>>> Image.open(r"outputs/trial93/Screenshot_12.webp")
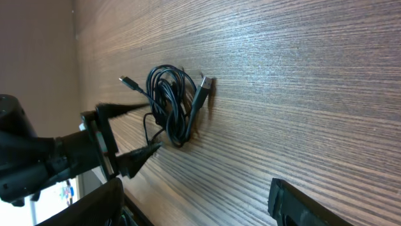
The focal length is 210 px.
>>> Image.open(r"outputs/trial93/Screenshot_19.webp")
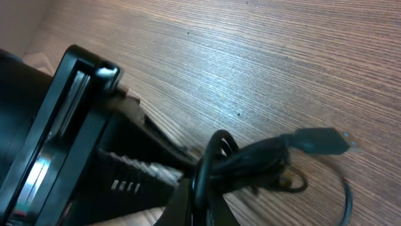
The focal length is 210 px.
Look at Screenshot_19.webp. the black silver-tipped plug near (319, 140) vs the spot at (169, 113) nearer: black silver-tipped plug near (319, 140)
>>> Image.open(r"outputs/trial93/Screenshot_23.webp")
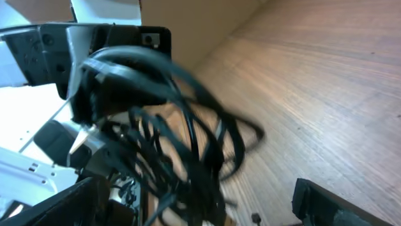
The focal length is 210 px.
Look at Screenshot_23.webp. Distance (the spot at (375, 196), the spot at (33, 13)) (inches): 38.4
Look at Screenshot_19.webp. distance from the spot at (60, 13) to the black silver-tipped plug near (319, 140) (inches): 26.9
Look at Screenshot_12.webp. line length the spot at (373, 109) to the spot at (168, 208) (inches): 12.9
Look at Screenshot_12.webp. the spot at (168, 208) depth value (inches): 14.2
